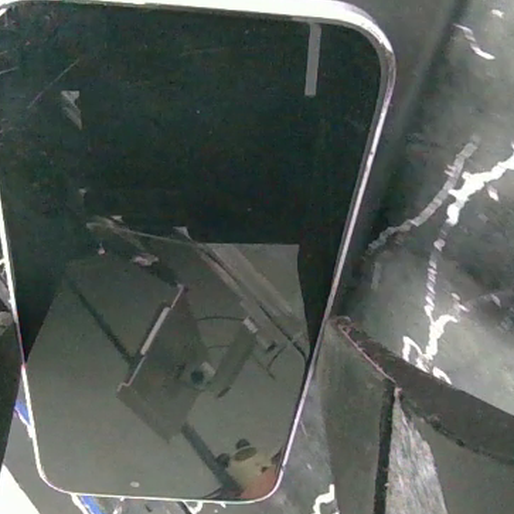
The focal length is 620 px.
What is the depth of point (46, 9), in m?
0.097
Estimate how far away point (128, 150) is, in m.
0.113
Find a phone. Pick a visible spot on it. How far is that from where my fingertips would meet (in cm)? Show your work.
Where the fingertips would meet: at (169, 328), depth: about 14.9 cm
Phone: at (190, 99), depth: about 10.6 cm
Forward = object depth - fingertip depth = 10.6 - 14.9 = -4.3 cm
Right of the fingertips: about 0.6 cm
Down from the fingertips: about -4.5 cm
Total distance = sqrt(forward^2 + right^2 + down^2) = sqrt((-4.3)^2 + 0.6^2 + (-4.5)^2) = 6.3 cm
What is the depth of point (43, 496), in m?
0.382
